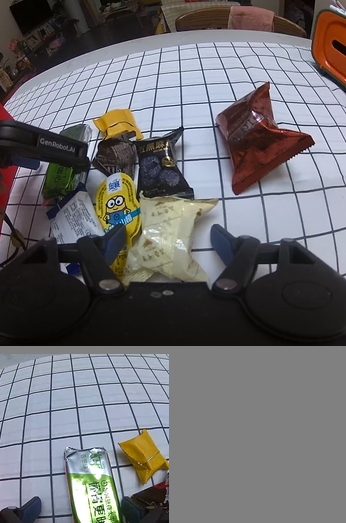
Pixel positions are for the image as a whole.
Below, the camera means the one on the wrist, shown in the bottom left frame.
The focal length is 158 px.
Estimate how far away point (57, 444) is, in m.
0.190
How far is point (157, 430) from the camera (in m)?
0.191
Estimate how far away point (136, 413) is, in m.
0.203
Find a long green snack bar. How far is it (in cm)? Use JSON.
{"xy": [93, 494], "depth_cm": 14.5}
